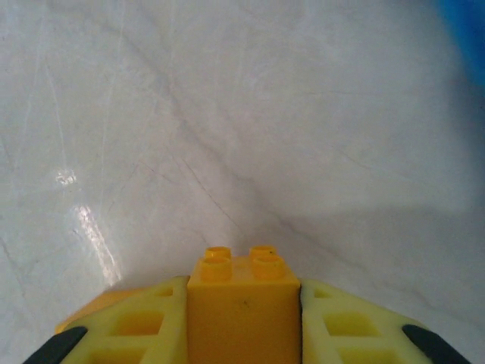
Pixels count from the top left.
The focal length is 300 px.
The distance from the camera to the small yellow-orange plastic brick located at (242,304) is 0.079 m.
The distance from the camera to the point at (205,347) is 0.078 m.
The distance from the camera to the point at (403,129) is 0.123 m.
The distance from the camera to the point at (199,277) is 0.085 m.
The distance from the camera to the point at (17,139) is 0.138 m.
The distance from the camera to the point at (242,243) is 0.130 m.
